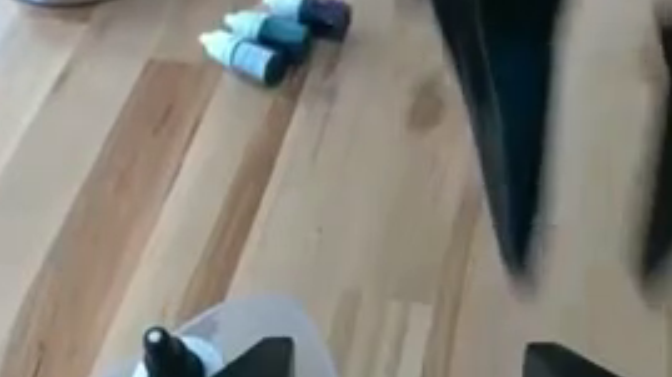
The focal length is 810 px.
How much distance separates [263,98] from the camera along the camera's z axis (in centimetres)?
41.7

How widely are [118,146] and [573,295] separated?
22.8cm

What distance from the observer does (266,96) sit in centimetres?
41.8

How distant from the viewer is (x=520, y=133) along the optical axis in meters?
0.170

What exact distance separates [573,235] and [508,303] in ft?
0.153

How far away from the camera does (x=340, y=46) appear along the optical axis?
17.20 inches

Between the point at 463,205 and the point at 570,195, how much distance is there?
49 millimetres

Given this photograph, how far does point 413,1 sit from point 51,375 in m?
0.273

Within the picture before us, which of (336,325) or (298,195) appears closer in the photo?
(336,325)

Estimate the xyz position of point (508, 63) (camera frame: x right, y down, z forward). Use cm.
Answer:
(3.5, -2.5, 16.4)

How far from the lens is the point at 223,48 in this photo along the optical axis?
41.9cm

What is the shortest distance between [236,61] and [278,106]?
32mm

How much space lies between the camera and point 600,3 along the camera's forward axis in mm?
447

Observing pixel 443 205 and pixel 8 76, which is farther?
pixel 8 76

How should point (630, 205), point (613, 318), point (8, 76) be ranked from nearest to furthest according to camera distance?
point (613, 318), point (630, 205), point (8, 76)

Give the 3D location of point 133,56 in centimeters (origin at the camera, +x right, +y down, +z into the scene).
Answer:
(-10.9, -7.1, 44.2)

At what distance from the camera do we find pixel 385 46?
0.435m

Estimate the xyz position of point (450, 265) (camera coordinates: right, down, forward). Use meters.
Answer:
(0.050, 0.034, 0.350)

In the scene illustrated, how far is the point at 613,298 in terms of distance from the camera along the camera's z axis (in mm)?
335

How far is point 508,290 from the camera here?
34.1 cm

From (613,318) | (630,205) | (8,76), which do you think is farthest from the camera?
(8,76)

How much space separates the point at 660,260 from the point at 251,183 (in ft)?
0.745
